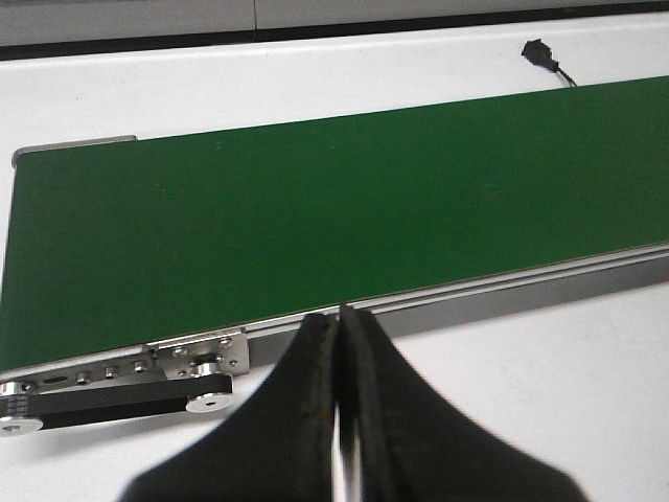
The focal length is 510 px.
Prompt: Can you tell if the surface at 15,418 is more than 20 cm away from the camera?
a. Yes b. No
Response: a

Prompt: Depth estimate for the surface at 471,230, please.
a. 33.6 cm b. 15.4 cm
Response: a

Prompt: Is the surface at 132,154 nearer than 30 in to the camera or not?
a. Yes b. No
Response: a

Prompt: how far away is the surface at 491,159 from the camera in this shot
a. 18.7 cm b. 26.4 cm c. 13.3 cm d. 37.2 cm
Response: d

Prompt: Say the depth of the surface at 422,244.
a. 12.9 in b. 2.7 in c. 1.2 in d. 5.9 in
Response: a

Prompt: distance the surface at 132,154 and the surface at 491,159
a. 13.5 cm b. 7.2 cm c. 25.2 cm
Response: c

